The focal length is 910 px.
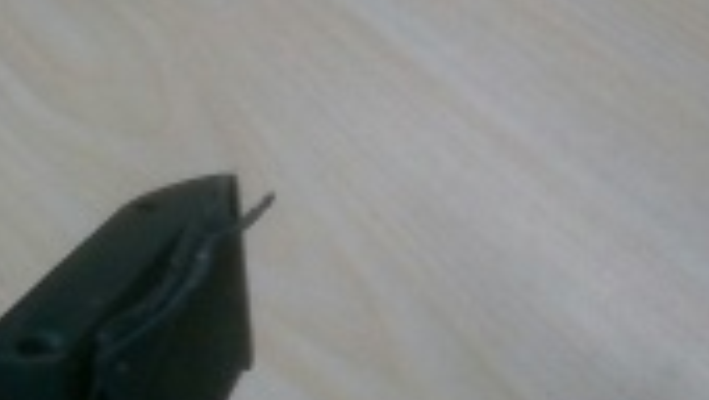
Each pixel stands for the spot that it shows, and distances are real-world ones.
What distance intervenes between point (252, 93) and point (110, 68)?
36 millimetres

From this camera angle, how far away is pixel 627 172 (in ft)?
0.530

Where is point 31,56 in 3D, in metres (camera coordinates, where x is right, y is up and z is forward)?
(-0.072, 0.033, 0.218)

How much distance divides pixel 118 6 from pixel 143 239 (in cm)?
14.8

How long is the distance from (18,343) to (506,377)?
9.5 centimetres

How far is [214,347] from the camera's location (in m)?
0.086

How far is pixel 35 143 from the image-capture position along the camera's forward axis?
20.4 centimetres

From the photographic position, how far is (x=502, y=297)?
0.156 m

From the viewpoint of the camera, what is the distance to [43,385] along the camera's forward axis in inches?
2.61

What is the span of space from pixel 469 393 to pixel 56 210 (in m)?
0.094

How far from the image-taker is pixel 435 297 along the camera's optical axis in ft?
0.524

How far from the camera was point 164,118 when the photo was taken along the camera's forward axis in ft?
0.648

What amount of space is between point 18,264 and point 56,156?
0.025 metres

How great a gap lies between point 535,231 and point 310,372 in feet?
0.152

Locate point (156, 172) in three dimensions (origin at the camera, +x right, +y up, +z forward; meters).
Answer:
(-0.039, 0.006, 0.191)

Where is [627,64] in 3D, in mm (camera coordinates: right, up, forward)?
(54, 27, 173)

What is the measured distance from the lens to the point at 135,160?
0.637ft

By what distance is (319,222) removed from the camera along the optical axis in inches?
6.86
